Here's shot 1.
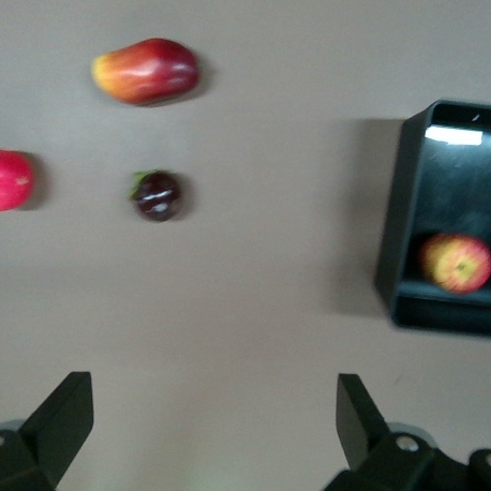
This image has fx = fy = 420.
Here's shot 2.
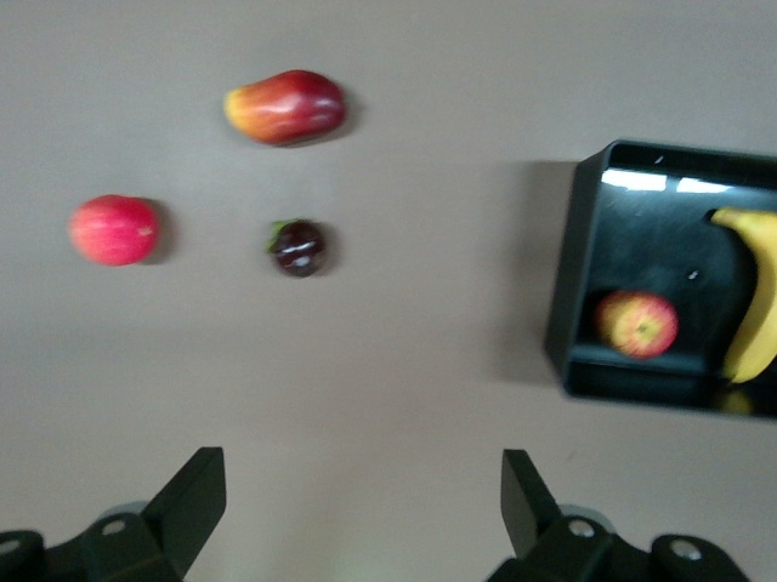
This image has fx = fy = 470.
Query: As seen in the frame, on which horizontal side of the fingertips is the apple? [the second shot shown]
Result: Right.
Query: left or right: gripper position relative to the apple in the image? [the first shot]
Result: Left.
